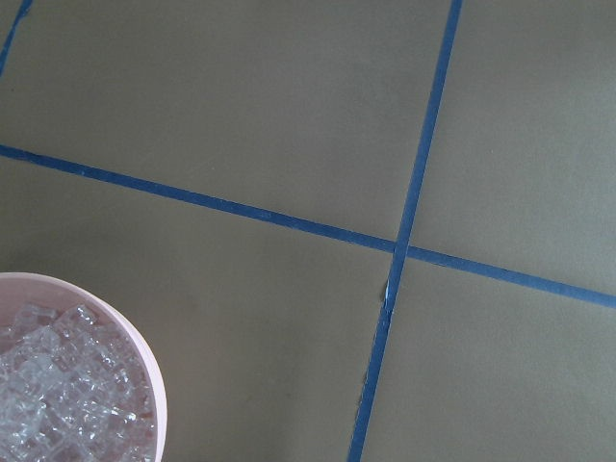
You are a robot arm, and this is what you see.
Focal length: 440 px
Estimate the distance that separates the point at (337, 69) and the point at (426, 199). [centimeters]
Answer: 15
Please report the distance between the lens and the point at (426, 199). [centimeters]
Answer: 39
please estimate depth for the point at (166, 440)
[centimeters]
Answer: 36
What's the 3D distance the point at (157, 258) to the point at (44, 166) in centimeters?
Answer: 14
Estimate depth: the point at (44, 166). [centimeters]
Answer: 40
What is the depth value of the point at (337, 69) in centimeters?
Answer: 41
